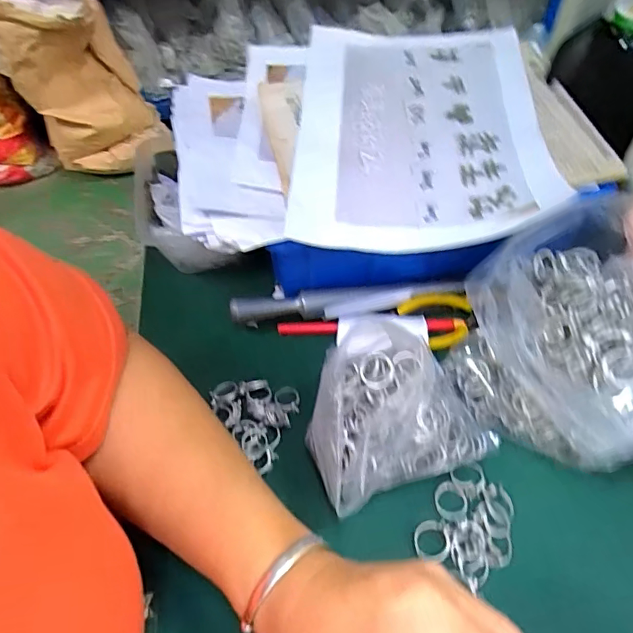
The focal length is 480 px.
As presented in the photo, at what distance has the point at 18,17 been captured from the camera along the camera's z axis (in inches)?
58.93

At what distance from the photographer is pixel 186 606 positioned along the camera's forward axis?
0.295 m

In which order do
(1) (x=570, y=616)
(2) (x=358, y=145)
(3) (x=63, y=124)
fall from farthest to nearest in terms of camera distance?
(3) (x=63, y=124)
(2) (x=358, y=145)
(1) (x=570, y=616)

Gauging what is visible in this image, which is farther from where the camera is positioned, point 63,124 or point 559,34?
point 63,124

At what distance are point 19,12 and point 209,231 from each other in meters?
1.645

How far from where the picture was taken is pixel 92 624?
201 mm

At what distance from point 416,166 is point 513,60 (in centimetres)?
16.9

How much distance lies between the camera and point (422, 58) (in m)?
0.474

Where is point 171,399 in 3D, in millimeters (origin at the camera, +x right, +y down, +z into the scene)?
(-87, 49, 288)

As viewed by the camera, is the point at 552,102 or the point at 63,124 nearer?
the point at 552,102

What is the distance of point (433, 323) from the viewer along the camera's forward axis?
404 mm

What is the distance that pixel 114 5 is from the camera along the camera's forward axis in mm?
1834

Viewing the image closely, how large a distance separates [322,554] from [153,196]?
1.030ft

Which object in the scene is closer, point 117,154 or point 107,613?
point 107,613

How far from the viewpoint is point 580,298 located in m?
0.283

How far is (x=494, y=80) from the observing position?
44.6 centimetres

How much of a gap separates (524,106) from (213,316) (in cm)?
35.0

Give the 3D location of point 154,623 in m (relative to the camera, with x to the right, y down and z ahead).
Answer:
(-0.098, 0.185, 0.290)

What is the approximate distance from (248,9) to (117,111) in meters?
0.666

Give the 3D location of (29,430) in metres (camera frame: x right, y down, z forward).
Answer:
(-0.116, 0.046, 0.194)

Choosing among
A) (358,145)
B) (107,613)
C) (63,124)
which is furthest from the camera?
(63,124)

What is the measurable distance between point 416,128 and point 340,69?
109 mm

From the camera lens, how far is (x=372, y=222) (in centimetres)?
36.6
